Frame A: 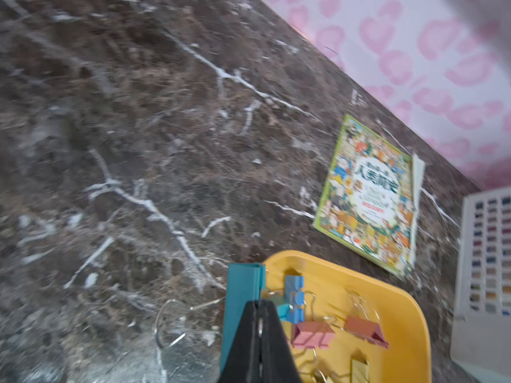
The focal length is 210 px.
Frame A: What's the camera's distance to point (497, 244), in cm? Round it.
38
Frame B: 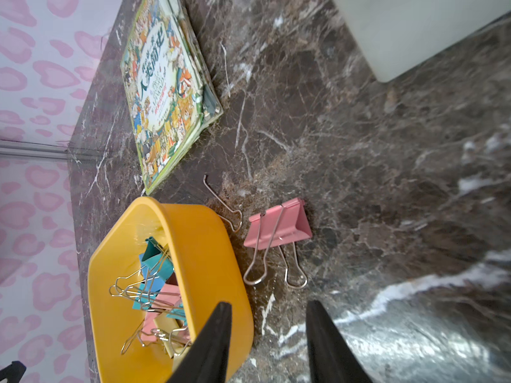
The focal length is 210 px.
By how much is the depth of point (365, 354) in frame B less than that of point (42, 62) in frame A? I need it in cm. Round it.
12
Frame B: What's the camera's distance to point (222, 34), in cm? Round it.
21
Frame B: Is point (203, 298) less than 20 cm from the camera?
Yes.
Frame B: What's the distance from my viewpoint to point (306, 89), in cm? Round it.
16
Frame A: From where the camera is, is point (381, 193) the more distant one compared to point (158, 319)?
Yes.
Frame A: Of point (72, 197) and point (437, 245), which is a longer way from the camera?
point (437, 245)
